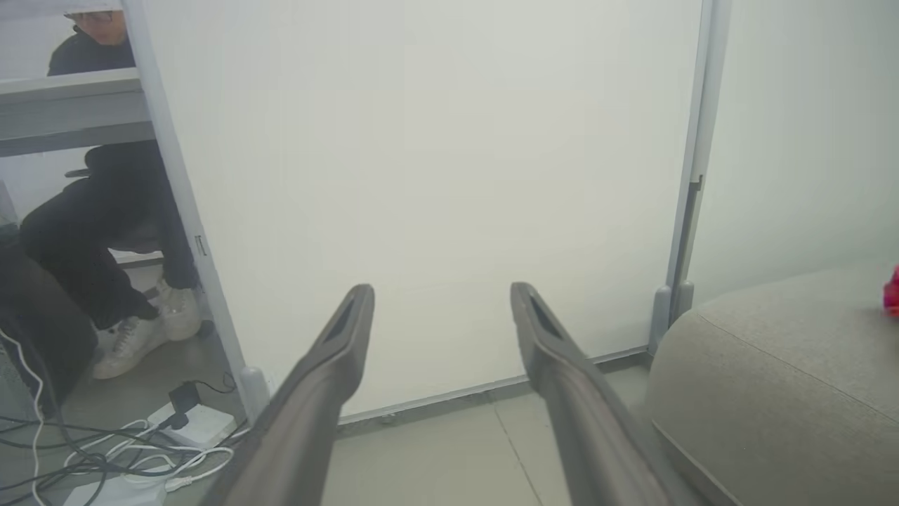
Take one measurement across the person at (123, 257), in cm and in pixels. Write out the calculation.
Real size ≈ 59.7 cm
Opposite edges: (80, 179), (169, 340)
Size in pixels = sqrt((169 - 80)^2 + (340 - 179)^2) = 184 px
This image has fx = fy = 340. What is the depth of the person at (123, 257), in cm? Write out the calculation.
Depth = focal length * real size / size in pixels = 340 * 59.7 / 184 = 110.3 cm
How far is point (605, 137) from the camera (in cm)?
67.7
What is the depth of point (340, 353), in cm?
7.9
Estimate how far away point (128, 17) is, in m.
0.436
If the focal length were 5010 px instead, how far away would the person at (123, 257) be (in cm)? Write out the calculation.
Depth = focal length * real size / size in pixels = 5010 * 59.7 / 184 = 1625.5 cm
